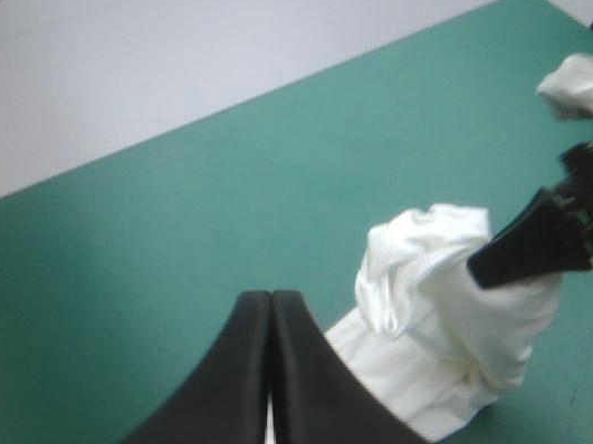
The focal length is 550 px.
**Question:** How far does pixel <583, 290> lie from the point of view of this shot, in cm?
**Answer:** 60.2 cm

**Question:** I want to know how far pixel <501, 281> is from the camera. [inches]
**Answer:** 16.1 in

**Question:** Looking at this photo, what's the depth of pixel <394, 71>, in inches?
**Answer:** 31.6 in

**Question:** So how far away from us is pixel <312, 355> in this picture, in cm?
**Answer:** 9.0 cm

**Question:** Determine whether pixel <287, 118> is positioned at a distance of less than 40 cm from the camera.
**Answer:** no

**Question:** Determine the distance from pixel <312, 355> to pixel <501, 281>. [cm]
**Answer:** 35.1 cm

